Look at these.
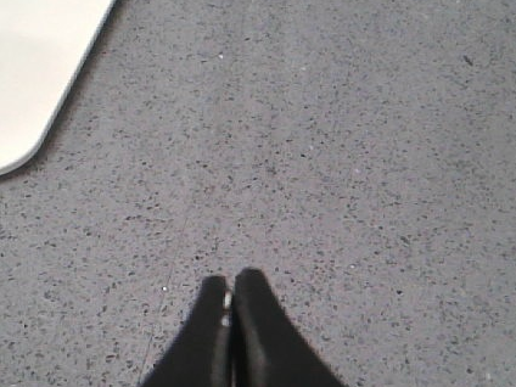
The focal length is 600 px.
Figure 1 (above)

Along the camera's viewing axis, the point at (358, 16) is 18.1 in out.
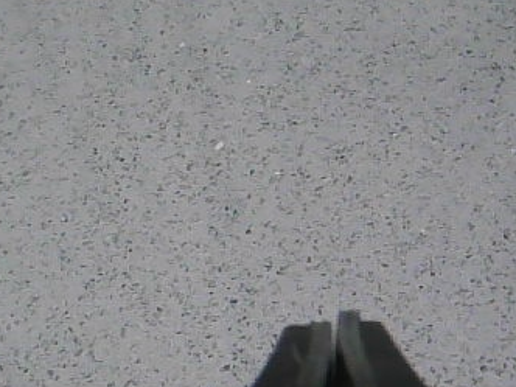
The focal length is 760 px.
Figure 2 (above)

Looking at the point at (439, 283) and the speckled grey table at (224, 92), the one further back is the speckled grey table at (224, 92).
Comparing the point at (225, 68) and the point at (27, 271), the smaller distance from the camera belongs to the point at (27, 271).
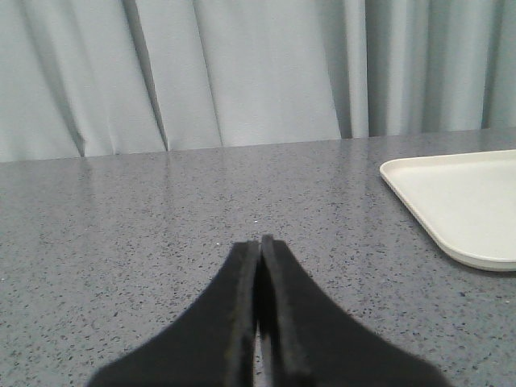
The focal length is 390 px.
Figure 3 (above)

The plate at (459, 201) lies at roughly 14.5 in from the camera.
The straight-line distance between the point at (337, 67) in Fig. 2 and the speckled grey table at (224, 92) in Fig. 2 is 2.4 in.
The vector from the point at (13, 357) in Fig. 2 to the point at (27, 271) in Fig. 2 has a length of 1.6 in.
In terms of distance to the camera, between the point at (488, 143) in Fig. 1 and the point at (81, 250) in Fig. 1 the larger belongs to the point at (488, 143) in Fig. 1.
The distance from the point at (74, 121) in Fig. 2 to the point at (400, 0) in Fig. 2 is 7.3 in.
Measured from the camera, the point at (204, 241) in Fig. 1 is 12.8 in away.
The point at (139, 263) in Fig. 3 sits 12.4 in from the camera.
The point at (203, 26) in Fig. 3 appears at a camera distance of 22.4 in.
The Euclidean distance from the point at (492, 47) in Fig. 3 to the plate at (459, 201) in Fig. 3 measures 14.0 in.
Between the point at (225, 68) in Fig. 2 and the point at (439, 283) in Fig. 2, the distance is 6.6 in.
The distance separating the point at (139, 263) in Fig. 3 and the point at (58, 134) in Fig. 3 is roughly 15.9 in.
